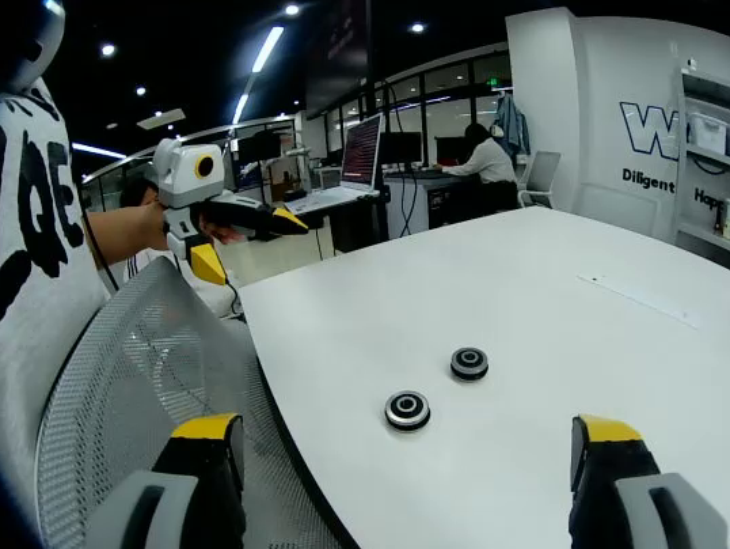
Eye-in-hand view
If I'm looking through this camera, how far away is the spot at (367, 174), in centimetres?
80cm
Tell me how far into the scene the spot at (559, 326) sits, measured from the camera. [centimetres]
34cm
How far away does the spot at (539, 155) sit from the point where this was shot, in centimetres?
183cm
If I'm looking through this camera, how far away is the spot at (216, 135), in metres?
3.92m
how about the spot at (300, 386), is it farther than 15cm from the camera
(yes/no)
Yes
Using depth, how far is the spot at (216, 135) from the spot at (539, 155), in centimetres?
458cm
